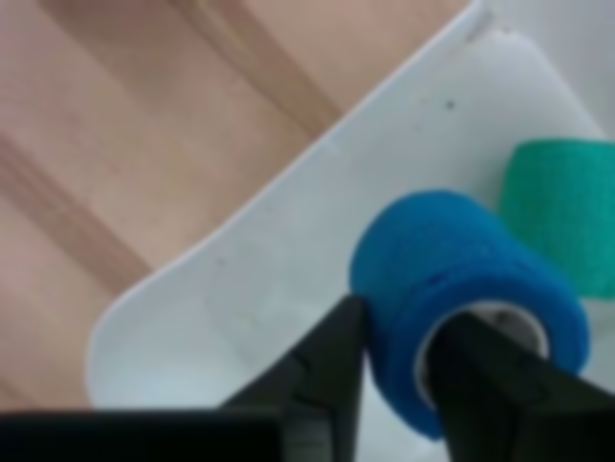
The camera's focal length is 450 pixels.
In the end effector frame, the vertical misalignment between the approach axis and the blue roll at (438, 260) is 2 centimeters up.
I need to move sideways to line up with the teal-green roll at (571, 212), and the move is 6 centimeters to the right.
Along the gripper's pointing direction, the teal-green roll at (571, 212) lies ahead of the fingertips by 5 centimeters.
